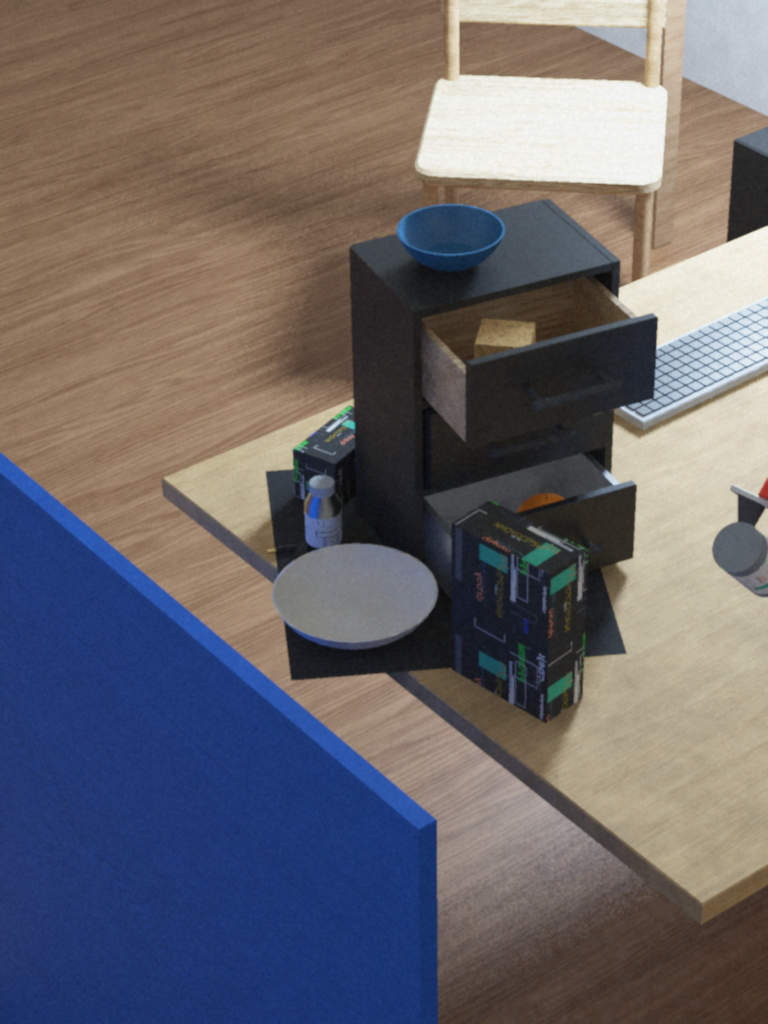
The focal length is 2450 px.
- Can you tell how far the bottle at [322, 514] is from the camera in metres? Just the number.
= 2.94
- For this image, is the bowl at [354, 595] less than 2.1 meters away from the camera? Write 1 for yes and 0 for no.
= 0
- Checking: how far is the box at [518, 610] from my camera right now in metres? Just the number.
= 2.66
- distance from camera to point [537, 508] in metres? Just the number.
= 2.85
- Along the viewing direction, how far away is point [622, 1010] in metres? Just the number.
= 3.31
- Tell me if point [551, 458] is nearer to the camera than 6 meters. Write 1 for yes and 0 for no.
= 1
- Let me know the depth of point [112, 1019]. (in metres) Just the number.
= 2.91
